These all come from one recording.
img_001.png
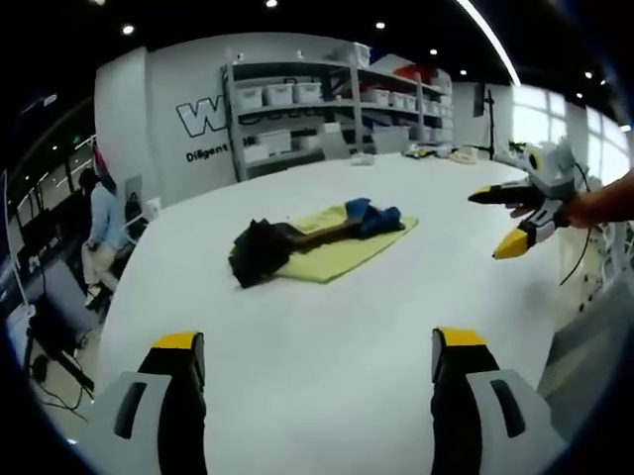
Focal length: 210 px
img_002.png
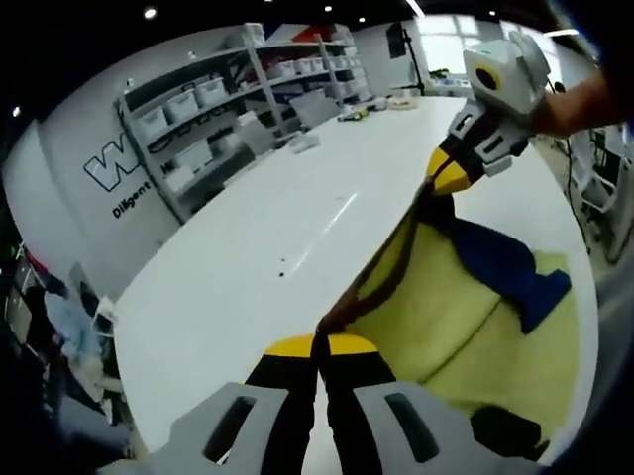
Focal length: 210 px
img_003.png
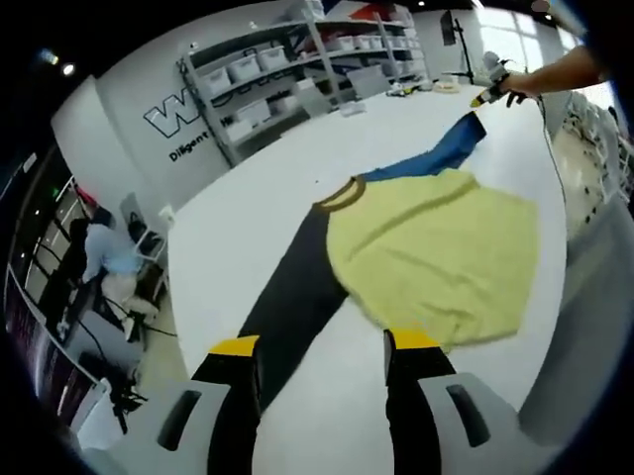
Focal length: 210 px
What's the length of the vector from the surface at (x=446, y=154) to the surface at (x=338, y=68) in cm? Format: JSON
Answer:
{"answer_cm": 334.5}
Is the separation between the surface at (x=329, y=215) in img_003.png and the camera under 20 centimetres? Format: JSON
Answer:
{"answer": false}
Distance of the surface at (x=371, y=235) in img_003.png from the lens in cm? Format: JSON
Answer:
{"answer_cm": 33.8}
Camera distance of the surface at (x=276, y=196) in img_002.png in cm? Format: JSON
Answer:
{"answer_cm": 59.7}
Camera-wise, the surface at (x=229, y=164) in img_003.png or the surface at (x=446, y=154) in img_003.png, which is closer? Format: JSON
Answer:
{"answer": "surface at (x=446, y=154) in img_003.png"}
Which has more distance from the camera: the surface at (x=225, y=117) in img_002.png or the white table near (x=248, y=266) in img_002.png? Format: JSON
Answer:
{"answer": "surface at (x=225, y=117) in img_002.png"}
